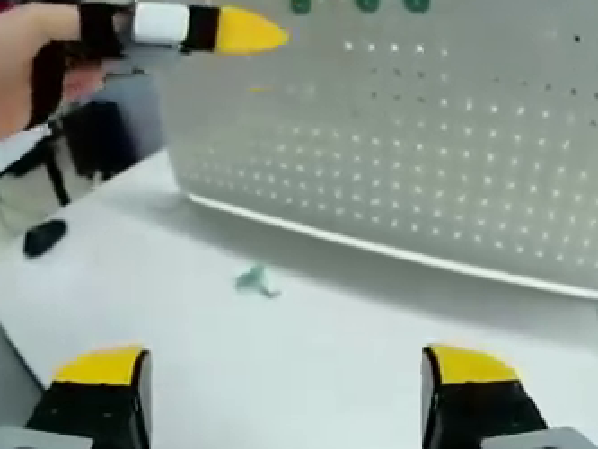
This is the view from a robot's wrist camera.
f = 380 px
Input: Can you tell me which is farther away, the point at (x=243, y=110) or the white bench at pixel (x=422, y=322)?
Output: The point at (x=243, y=110) is the more distant one.
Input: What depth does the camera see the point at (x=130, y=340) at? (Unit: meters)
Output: I'd say 0.393 meters.
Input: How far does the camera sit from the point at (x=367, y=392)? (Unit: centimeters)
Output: Estimated at 32.3 centimeters.
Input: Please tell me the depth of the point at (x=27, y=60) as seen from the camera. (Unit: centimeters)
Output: 15.7 centimeters, roughly.
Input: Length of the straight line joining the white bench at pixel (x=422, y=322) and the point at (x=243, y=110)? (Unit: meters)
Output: ~0.345 meters
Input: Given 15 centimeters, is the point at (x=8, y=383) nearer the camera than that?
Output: No.
